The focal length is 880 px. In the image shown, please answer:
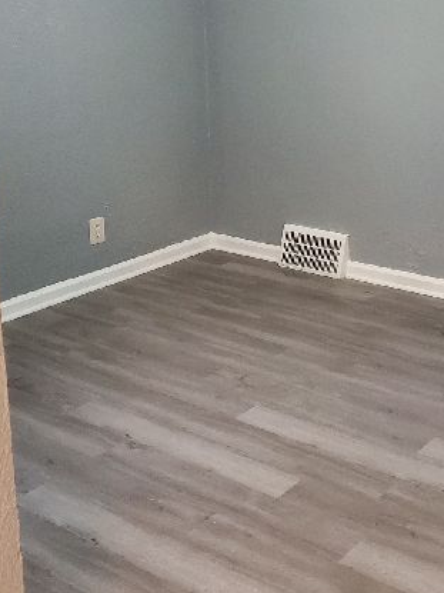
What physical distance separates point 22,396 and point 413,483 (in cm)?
135

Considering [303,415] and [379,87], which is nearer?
[303,415]

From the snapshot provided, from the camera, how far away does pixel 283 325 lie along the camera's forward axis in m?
3.55

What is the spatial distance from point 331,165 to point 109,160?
3.33ft

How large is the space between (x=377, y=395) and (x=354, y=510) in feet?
2.23

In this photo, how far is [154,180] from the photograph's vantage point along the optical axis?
419 cm

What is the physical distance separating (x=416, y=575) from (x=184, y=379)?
4.07 feet

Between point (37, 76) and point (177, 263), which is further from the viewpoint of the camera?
point (177, 263)

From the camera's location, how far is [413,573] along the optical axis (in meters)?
2.08

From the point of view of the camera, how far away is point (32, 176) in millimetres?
3658

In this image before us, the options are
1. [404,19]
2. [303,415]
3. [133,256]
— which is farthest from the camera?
[133,256]

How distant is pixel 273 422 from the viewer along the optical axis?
9.18 ft

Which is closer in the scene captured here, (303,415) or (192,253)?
(303,415)

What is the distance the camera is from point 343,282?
157 inches

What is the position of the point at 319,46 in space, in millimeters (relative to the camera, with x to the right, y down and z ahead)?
(435, -1123, 3833)

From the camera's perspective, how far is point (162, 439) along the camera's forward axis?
2.73 meters

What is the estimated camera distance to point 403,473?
2.48m

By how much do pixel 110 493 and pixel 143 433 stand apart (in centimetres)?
32

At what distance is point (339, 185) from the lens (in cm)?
398

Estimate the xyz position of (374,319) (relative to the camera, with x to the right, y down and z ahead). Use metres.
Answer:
(0.62, 0.09, 3.57)

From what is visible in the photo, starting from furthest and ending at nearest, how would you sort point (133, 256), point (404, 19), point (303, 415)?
point (133, 256) > point (404, 19) > point (303, 415)

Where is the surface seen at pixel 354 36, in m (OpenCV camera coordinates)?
(0.58, -1.13, 3.70)

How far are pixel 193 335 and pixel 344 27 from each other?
149cm
